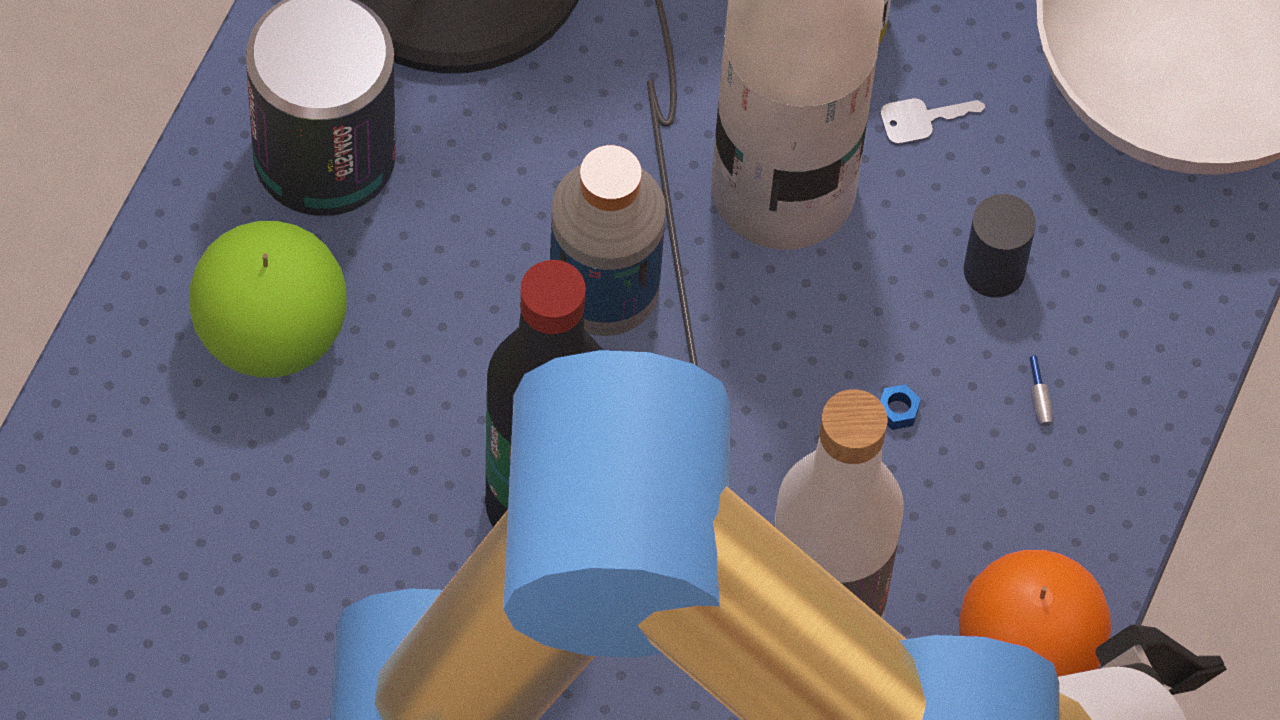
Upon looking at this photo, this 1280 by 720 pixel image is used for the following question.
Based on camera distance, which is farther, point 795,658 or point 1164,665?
point 1164,665

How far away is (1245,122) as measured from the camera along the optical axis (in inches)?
103.82

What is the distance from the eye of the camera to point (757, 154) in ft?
8.27

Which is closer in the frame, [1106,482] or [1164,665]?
[1164,665]

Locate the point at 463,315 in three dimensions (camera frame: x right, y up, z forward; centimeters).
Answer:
(-9.0, 2.3, 257.6)

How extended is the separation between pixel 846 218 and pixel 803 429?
0.405 ft

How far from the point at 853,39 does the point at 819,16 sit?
0.087ft

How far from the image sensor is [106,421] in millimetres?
2542

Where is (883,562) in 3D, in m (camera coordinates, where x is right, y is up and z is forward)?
(0.116, -0.096, 2.391)

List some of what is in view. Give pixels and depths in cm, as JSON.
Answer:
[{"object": "cylinder", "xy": [999, 245], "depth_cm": 254.5}]

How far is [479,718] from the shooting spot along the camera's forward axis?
2.26m

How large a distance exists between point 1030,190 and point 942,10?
0.12 m

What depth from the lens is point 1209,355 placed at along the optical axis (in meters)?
2.58

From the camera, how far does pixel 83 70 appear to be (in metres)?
3.70

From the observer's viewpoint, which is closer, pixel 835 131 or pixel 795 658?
pixel 795 658

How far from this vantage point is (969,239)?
2568mm

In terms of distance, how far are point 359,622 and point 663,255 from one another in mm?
335

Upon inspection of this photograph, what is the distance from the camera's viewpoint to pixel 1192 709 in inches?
137.73
